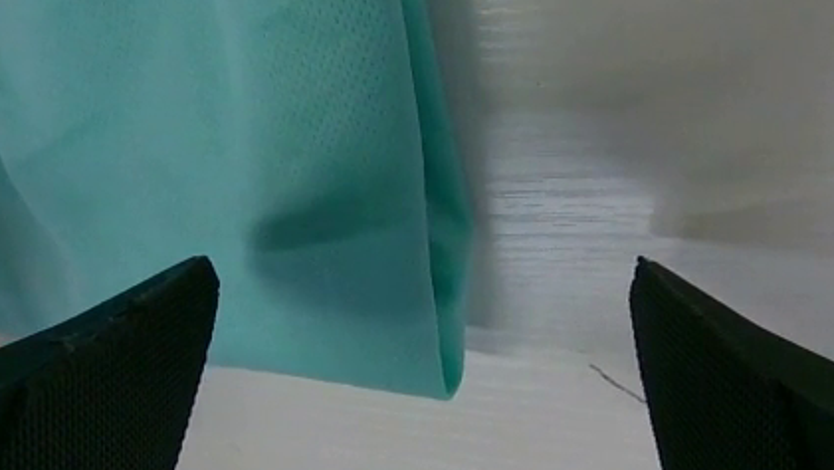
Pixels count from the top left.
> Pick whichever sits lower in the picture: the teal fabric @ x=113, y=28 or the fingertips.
The fingertips
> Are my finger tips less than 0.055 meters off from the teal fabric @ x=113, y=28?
No
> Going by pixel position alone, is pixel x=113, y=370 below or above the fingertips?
Below
